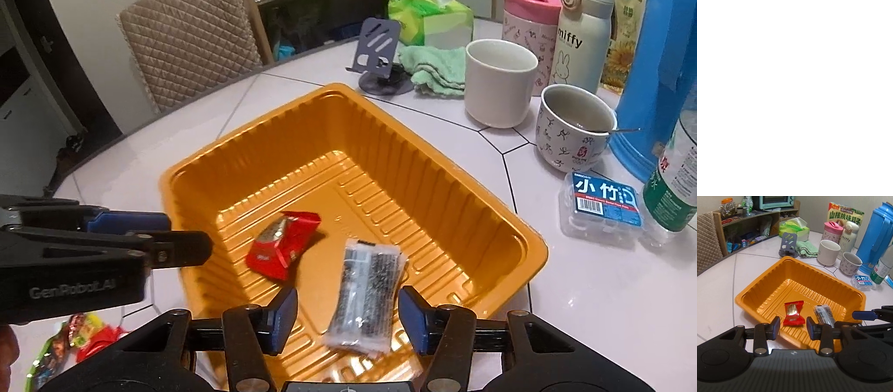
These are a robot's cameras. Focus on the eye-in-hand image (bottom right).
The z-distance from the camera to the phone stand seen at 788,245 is 16.2 in.
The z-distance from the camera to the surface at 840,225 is 18.8 in.
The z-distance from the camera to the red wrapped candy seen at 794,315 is 10.1 in.
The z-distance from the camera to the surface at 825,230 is 17.3 in.
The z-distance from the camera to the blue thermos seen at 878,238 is 11.6 in.
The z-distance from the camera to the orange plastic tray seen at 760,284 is 10.8 in.
